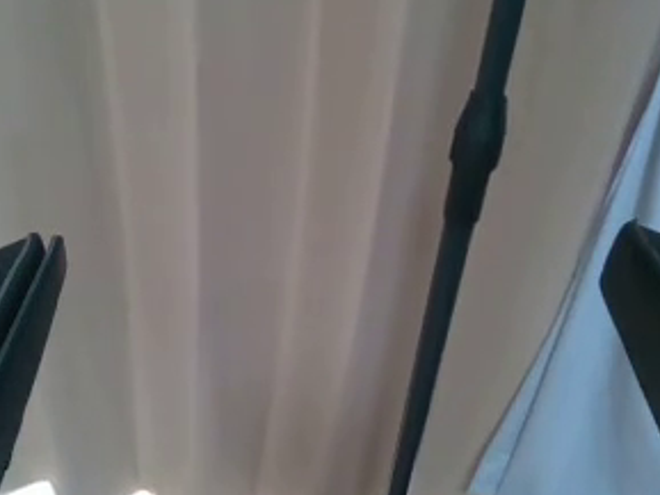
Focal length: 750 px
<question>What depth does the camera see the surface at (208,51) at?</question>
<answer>Roughly 680 mm.</answer>
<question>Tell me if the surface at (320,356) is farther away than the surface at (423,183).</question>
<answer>Yes.</answer>
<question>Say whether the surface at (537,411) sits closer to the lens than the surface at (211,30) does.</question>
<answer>No.</answer>
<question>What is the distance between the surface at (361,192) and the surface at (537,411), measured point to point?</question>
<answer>Roughly 328 mm.</answer>
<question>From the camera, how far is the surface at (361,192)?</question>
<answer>Roughly 769 mm.</answer>
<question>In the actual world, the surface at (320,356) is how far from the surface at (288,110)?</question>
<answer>Roughly 325 mm.</answer>
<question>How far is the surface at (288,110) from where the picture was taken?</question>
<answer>Roughly 749 mm.</answer>
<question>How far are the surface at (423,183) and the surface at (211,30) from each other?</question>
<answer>Roughly 262 mm.</answer>
